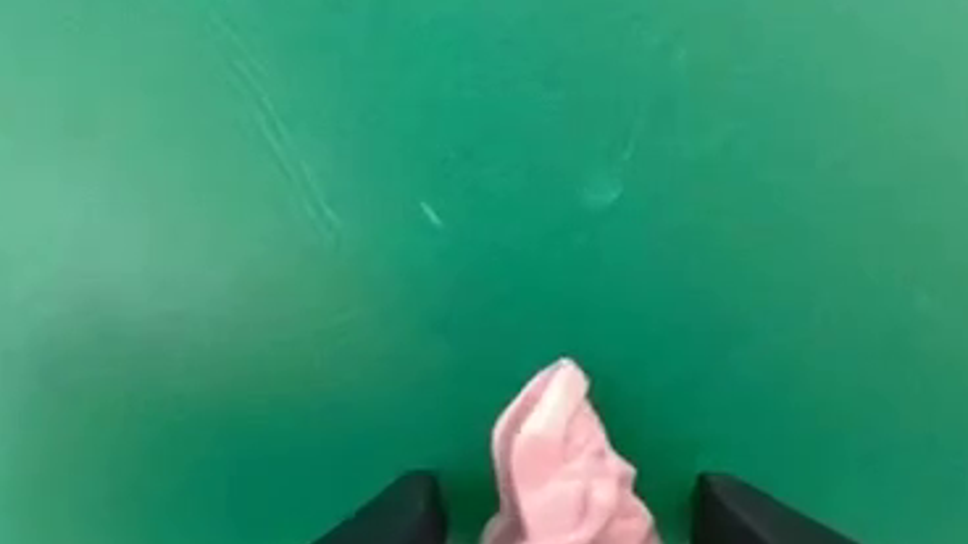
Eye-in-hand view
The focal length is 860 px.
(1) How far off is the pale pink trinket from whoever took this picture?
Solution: 9.6 cm.
